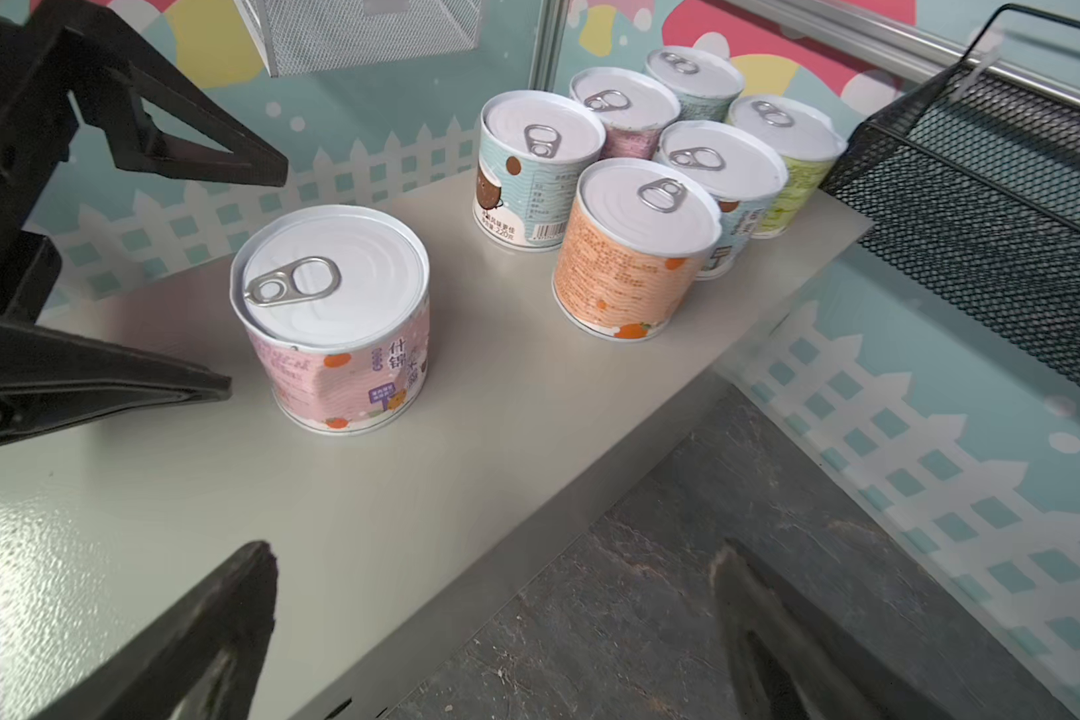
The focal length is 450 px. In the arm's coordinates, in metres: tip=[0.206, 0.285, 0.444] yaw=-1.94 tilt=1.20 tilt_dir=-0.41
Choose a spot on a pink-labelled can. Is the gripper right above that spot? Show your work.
Pink-labelled can: pixel (328, 276)
Spot straight below the gripper: (433, 703)
Offset right in the picture ≈ -0.061 m
Offset up in the picture ≈ 0.105 m
Picture right, in the arm's axes = (cos(yaw), sin(yaw)) = (cos(-1.94), sin(-1.94)) = (-0.361, -0.933)
Picture up, in the arm's axes = (-sin(yaw), cos(yaw)) = (0.933, -0.361)
Move = offset right × picture right + offset up × picture up = -0.061 × (-0.361, -0.933) + 0.105 × (0.933, -0.361) = (0.120, 0.019) m
New position = tip + move = (0.206, 0.285) + (0.120, 0.019) = (0.326, 0.304) m
Length of the move = √(0.120² + 0.019²) = 0.121 m
Lined up (within 0.02 m)? 0.121 ≥ 0.02, so no
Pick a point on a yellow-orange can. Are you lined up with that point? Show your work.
Yellow-orange can: pixel (643, 234)
Spot straight below the gripper: (433, 703)
Offset right in the picture ≈ 0.078 m
Offset up in the picture ≈ 0.145 m
Picture right, in the arm's axes = (cos(yaw), sin(yaw)) = (cos(-1.94), sin(-1.94)) = (-0.361, -0.933)
Picture up, in the arm's axes = (-sin(yaw), cos(yaw)) = (0.933, -0.361)
Move = offset right × picture right + offset up × picture up = 0.078 × (-0.361, -0.933) + 0.145 × (0.933, -0.361) = (0.107, -0.125) m
New position = tip + move = (0.206, 0.285) + (0.107, -0.125) = (0.313, 0.160) m
Length of the move = √(0.107² + (-0.125)²) = 0.165 m
Lined up (within 0.02 m)? 0.165 ≥ 0.02, so no
